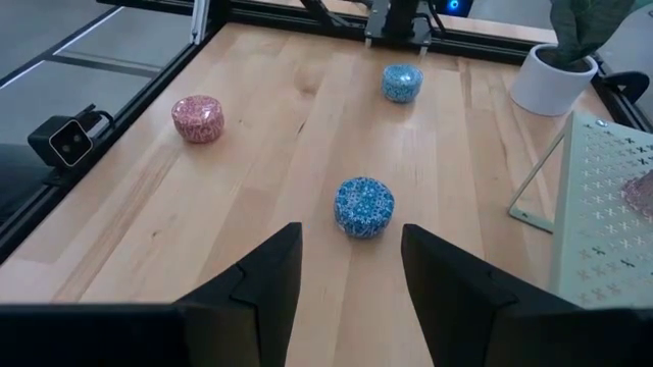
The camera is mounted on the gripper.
Compared with the jaws, is the blue holder near [364, 207] on the left or the right? right
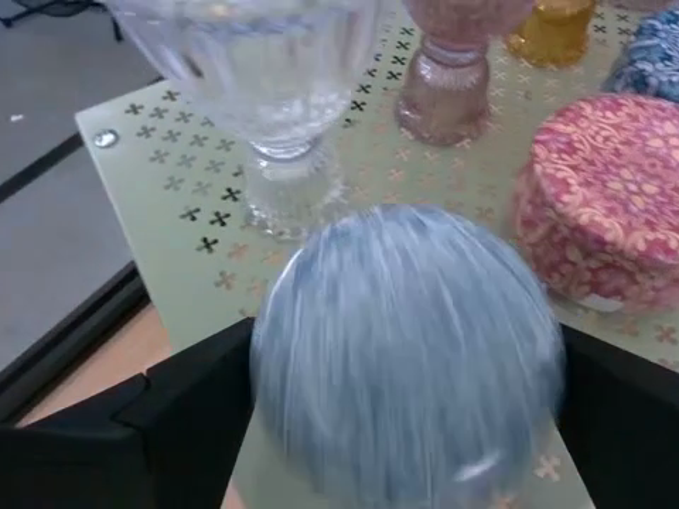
Compared with the jaws, is the rack near [181, 184] on the left or the right? left
